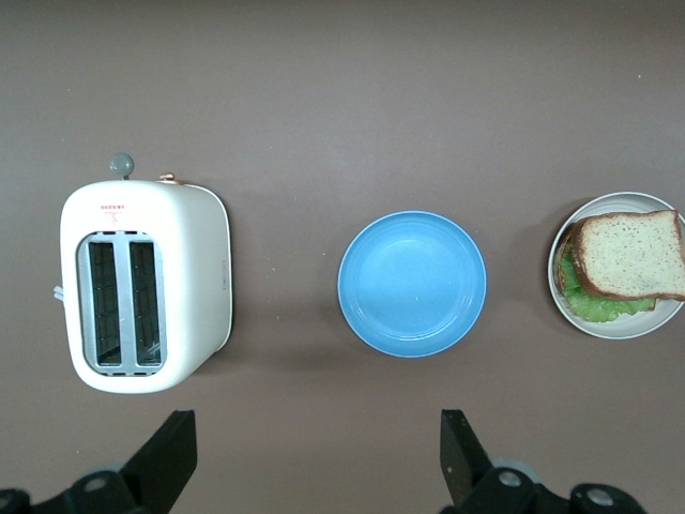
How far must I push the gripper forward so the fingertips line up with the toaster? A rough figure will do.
Approximately 28 cm.
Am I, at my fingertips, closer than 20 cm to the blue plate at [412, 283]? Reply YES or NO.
NO.
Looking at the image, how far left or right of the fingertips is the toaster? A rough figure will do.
Left 20 cm.
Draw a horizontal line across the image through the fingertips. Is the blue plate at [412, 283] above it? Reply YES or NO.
YES.
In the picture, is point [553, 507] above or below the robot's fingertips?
Below.
